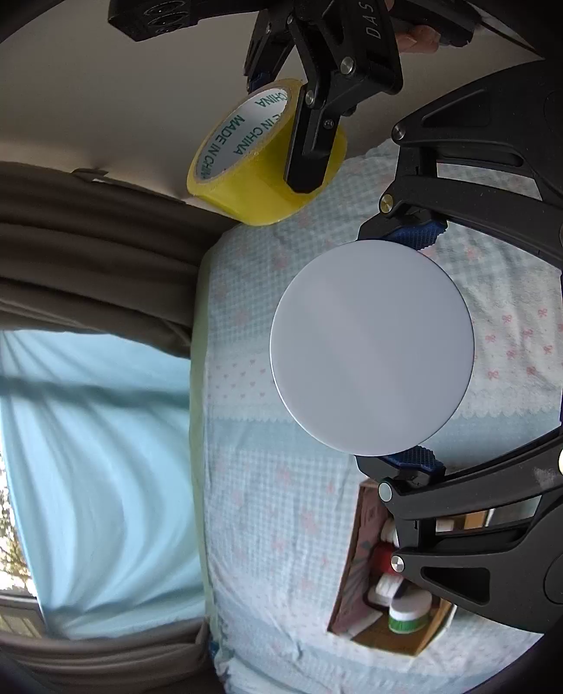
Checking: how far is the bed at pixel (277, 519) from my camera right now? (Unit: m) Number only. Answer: 0.462
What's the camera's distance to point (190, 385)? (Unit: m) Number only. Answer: 0.744
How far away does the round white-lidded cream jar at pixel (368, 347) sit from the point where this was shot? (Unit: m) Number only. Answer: 0.070
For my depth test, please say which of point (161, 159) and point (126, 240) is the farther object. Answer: point (126, 240)
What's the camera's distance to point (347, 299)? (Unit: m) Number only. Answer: 0.074
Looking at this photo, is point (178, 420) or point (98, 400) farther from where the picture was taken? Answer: point (178, 420)
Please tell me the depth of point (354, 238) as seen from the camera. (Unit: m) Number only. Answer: 0.419
